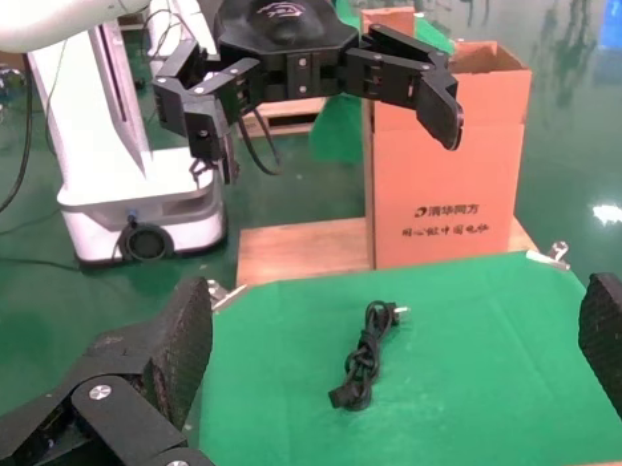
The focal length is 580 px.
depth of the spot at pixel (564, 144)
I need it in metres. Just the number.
2.91

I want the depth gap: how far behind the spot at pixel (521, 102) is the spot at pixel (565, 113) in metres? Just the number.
1.77

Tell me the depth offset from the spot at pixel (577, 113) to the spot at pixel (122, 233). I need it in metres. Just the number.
-0.99

